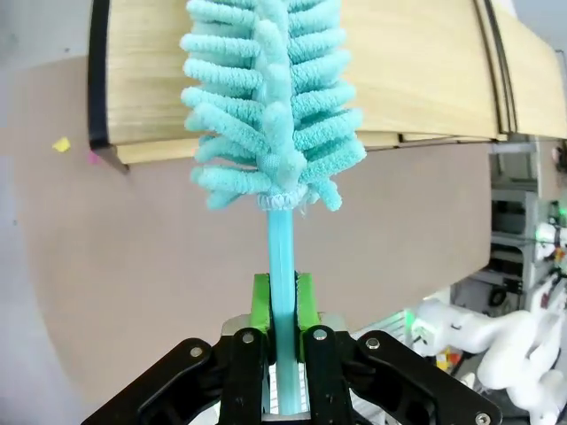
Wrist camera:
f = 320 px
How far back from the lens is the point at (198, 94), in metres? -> 0.098 metres
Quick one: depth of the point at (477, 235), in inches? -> 34.5 inches
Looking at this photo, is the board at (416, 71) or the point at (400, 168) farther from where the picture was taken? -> the point at (400, 168)
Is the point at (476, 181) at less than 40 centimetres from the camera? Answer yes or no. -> no
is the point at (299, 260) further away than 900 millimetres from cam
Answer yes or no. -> no
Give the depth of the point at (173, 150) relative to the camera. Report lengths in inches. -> 13.1 inches
